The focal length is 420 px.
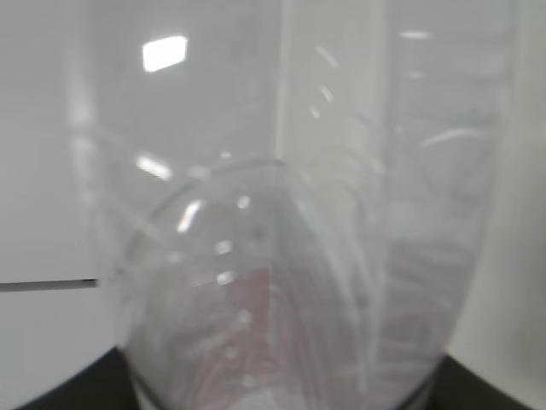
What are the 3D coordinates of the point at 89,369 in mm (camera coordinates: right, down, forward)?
(-33, 32, 76)

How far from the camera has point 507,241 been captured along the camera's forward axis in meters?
0.209

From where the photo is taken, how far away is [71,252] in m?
0.356

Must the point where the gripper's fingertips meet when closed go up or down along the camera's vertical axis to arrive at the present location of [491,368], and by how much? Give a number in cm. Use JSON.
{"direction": "down", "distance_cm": 5.9}

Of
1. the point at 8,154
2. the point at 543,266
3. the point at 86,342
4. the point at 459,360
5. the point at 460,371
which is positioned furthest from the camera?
the point at 86,342

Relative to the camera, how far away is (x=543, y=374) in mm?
187

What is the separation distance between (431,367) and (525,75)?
16.4cm

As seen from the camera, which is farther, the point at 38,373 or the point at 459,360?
the point at 38,373

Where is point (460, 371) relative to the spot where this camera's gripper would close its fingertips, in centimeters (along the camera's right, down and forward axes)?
(3.1, -0.2, -4.2)

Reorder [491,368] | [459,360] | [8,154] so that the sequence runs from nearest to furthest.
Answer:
[491,368] → [459,360] → [8,154]

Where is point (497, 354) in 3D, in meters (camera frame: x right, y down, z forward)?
(0.117, 0.085, 0.220)

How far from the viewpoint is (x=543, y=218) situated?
0.185 meters

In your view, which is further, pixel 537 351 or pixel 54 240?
pixel 54 240

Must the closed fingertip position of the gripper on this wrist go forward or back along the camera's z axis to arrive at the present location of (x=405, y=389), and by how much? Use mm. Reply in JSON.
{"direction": "back", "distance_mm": 41}

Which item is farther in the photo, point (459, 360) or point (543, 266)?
point (459, 360)

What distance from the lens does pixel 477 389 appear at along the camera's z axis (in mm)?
72

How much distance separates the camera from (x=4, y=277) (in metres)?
0.359

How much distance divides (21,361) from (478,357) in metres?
0.358

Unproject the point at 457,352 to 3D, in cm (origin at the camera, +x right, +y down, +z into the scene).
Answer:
(11.2, 9.8, 25.8)

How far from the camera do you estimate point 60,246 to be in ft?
1.163

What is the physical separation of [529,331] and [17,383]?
1.294 ft

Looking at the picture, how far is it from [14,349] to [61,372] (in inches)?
1.72

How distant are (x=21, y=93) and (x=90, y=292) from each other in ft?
0.559

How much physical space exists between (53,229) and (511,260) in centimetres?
33.3

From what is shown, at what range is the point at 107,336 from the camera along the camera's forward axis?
0.371m

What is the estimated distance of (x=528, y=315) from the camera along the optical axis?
0.196 m

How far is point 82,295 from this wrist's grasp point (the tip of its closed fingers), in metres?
0.299
